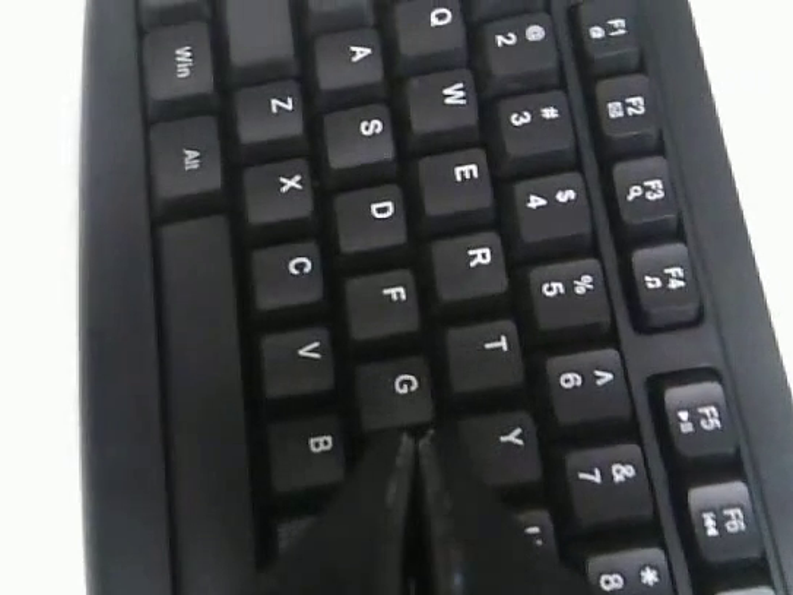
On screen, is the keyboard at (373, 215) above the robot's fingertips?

Yep.

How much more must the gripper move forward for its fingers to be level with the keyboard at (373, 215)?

Approximately 49 mm.

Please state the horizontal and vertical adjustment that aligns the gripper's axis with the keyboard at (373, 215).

Left: 8 mm; up: 42 mm.

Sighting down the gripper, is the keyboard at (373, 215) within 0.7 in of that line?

nope

